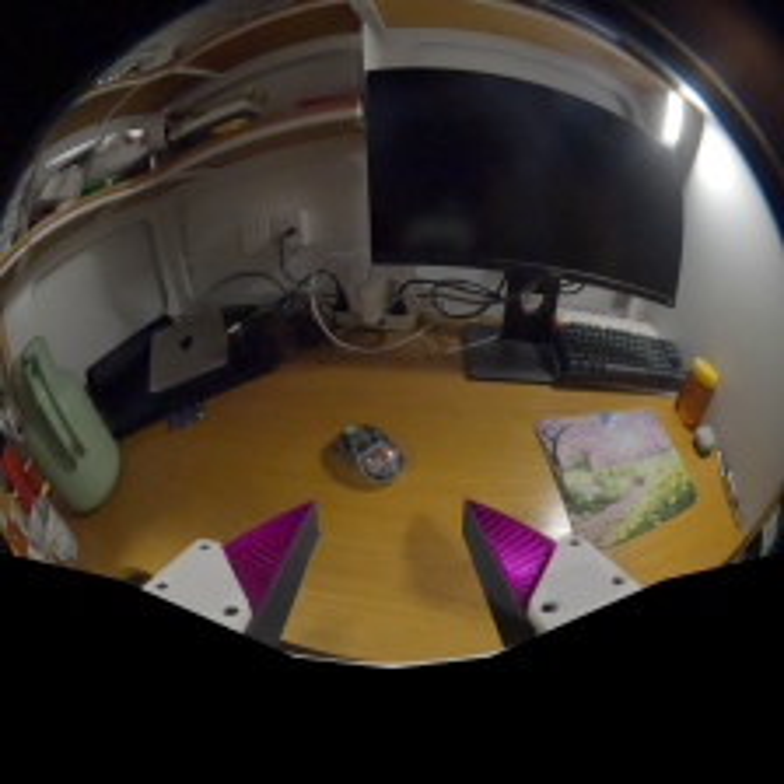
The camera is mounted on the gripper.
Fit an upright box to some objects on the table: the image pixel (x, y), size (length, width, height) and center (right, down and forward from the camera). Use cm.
1. computer mouse: [362, 449]; [8.6, 5.2, 2.9]; [-2.8, 7.7, 36.0] cm

